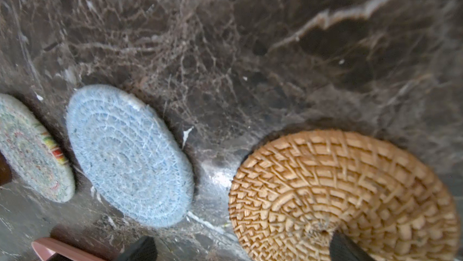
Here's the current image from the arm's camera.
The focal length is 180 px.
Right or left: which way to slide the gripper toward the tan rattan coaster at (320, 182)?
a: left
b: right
b
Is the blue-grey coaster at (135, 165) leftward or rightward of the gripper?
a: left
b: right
a
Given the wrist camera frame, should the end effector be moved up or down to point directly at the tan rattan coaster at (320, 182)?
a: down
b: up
b
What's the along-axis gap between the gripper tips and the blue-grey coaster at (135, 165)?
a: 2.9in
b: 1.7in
b
